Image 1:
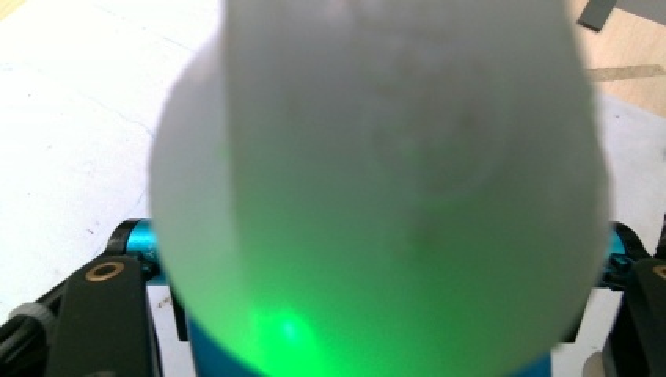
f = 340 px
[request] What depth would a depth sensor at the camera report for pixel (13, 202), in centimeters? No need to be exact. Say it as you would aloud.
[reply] twenty-two centimetres
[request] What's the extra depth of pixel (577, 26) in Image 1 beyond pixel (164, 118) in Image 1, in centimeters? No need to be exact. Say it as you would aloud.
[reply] six centimetres
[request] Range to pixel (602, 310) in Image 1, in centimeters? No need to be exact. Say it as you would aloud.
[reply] twenty centimetres
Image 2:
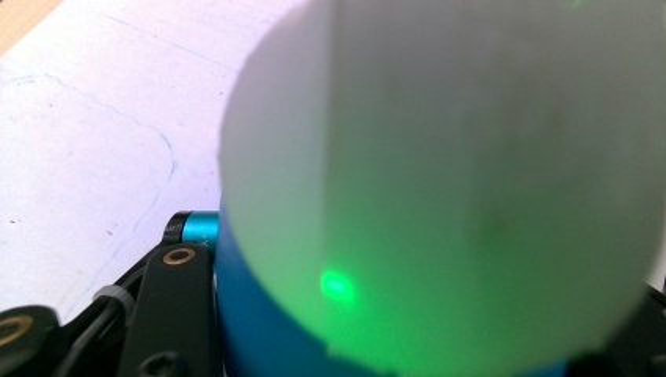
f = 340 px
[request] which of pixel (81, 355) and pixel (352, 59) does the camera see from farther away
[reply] pixel (352, 59)
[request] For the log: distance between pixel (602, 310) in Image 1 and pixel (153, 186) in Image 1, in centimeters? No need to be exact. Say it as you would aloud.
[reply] twenty-eight centimetres
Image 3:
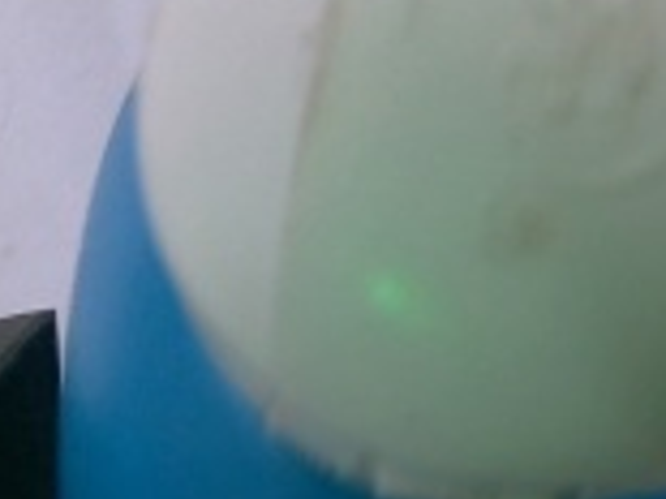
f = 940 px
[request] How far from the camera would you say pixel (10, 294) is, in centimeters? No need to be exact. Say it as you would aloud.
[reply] twenty-three centimetres
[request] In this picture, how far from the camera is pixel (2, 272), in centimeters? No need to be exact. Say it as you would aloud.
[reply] twenty-three centimetres
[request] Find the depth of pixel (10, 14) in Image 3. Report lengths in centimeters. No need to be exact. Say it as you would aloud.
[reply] twenty-six centimetres
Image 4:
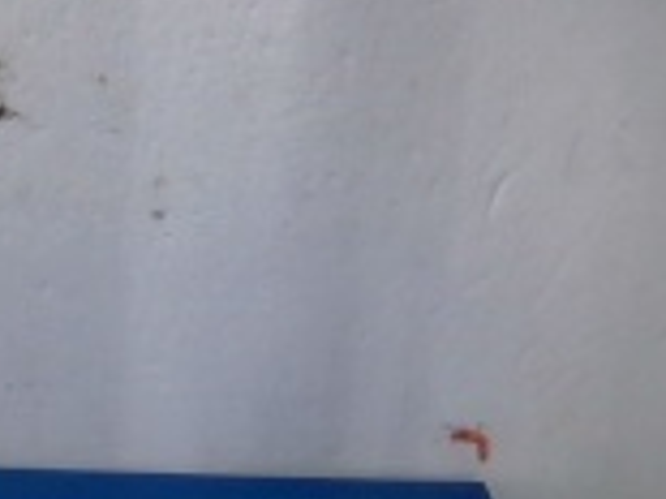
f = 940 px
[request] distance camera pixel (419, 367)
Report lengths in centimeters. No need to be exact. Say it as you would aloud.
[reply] twenty-two centimetres
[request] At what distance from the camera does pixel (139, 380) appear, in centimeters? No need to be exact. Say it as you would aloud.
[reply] twenty-two centimetres
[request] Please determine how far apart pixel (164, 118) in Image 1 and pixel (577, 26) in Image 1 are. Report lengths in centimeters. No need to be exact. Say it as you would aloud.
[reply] thirty-six centimetres
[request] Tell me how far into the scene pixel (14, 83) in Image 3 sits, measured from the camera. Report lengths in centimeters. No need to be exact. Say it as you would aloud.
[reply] twenty-five centimetres
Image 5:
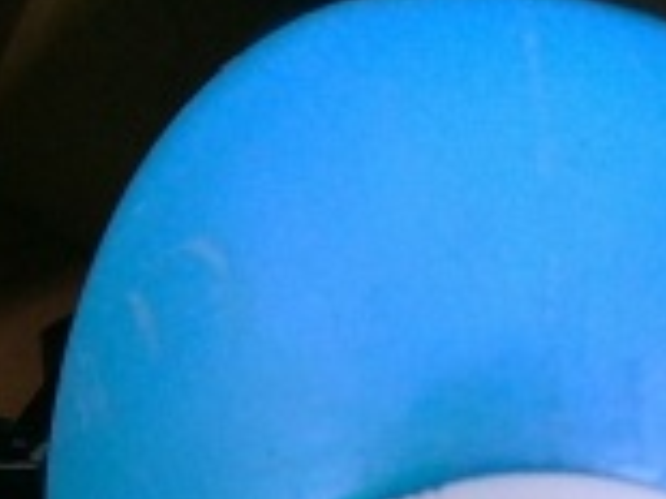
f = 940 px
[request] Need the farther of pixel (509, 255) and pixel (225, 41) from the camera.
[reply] pixel (225, 41)
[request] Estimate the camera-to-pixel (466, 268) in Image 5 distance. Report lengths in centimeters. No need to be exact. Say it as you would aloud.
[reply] seven centimetres
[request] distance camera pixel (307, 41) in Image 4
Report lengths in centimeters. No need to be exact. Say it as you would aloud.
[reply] twenty-one centimetres
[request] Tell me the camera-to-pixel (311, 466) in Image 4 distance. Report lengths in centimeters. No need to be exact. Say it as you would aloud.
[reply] twenty-three centimetres
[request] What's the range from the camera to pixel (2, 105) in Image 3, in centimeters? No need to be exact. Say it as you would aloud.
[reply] twenty-five centimetres
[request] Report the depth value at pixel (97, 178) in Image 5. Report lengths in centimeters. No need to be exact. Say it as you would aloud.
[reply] twenty-one centimetres
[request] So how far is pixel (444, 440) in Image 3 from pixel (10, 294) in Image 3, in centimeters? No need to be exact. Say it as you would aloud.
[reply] nineteen centimetres
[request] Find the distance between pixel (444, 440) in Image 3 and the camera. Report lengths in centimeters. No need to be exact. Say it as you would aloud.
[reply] seven centimetres
